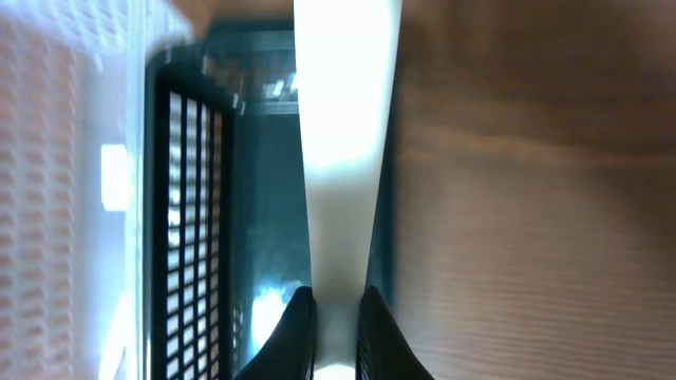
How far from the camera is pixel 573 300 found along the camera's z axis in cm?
23.2

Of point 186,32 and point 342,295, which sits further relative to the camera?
point 186,32

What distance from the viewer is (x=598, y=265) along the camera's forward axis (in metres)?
0.230

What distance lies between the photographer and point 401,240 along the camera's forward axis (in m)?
0.246

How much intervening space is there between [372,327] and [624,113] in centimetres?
25.9

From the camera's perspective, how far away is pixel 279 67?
203 millimetres

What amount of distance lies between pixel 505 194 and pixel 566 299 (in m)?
0.082

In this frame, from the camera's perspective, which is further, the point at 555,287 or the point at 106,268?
the point at 106,268

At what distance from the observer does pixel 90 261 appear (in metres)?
0.269

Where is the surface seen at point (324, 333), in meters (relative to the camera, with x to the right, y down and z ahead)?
(-0.003, 0.036, 0.085)

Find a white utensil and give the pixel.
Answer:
[343, 158]

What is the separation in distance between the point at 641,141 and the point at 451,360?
0.197 m

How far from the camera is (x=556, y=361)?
0.233 m

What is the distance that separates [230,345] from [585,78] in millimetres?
316

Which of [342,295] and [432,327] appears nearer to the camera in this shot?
[342,295]

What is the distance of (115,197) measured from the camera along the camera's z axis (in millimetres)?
267

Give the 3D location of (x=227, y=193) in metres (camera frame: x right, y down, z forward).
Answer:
(-0.079, 0.004, 0.254)

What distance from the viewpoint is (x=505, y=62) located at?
0.238 m
